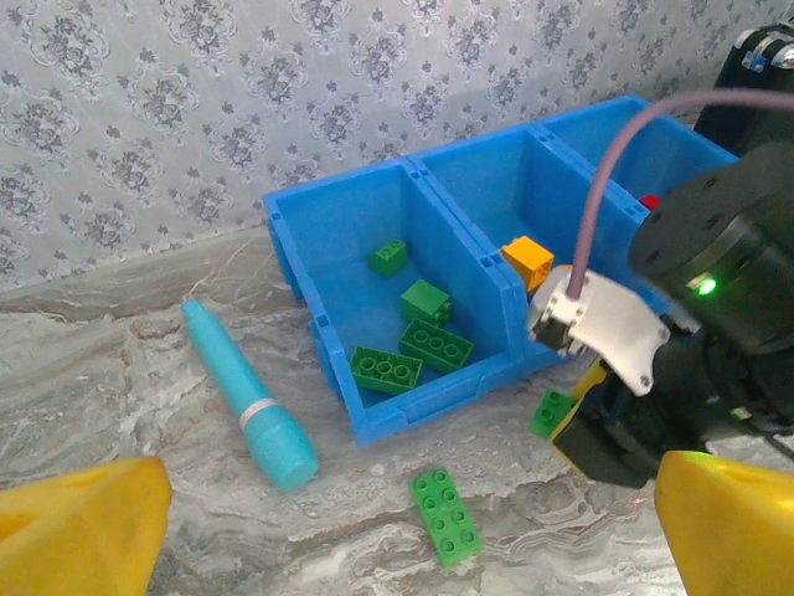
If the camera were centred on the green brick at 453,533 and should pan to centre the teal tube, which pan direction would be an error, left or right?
Right
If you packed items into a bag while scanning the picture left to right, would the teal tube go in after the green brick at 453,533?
No
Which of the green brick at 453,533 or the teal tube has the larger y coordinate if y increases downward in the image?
The green brick
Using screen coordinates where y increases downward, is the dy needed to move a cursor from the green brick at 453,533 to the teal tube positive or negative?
Negative
